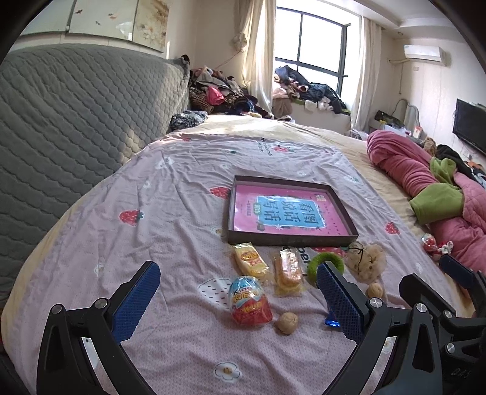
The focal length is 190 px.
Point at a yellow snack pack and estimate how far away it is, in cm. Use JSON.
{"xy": [250, 262], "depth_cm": 31.0}
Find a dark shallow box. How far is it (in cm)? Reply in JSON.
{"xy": [291, 238], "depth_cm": 37.0}
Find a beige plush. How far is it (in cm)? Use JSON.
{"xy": [367, 261], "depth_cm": 29.4}
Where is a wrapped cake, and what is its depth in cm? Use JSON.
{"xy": [288, 272], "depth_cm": 29.3}
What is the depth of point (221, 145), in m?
0.787
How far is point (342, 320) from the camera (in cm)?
7.0
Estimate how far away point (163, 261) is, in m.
0.313
